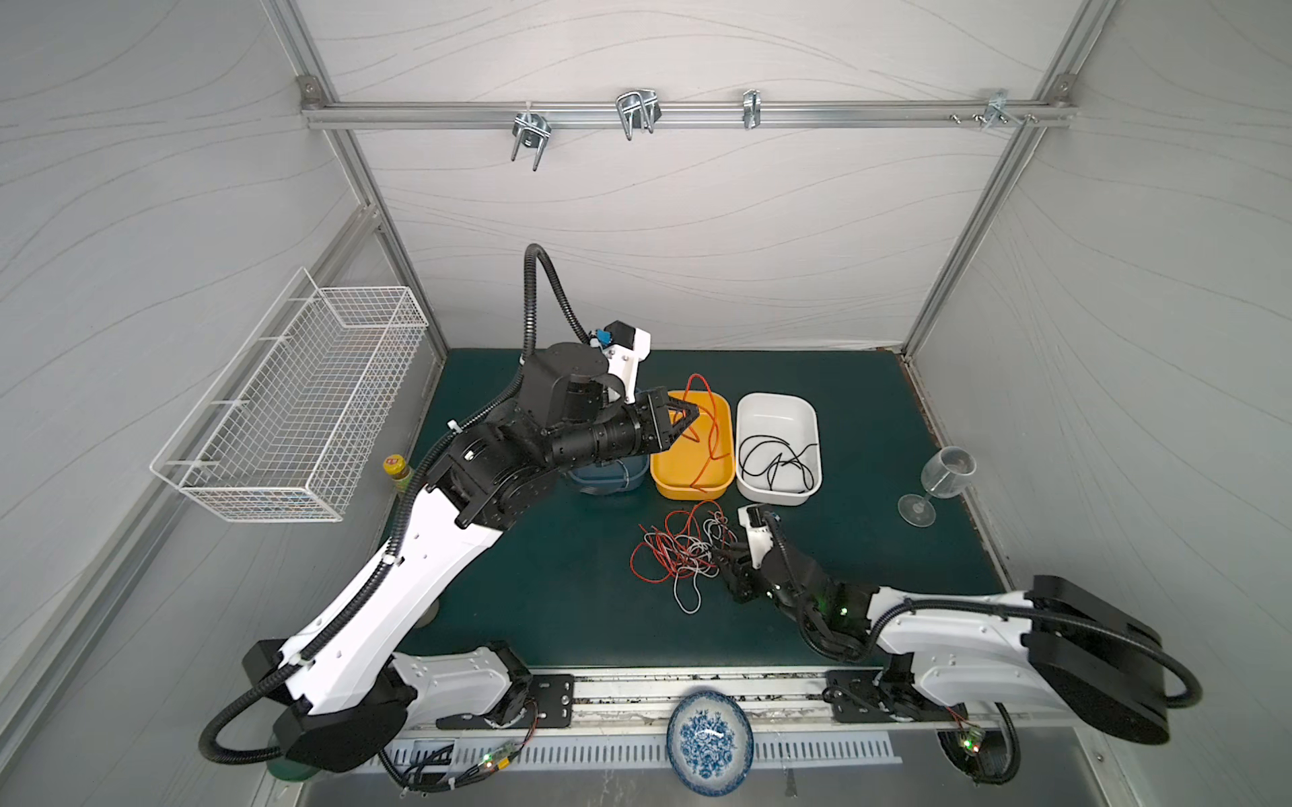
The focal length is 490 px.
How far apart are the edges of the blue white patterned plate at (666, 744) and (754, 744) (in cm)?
12.2
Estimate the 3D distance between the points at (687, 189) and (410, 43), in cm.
49.6
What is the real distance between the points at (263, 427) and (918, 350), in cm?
133.6
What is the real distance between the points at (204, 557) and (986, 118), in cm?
128.0
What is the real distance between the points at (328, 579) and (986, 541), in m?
1.203
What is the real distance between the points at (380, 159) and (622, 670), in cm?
98.3
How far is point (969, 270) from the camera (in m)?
1.055
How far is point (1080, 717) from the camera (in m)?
0.464
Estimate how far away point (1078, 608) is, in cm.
46.2
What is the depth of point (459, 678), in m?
0.556
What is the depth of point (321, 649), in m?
0.374
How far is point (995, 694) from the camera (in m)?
0.549
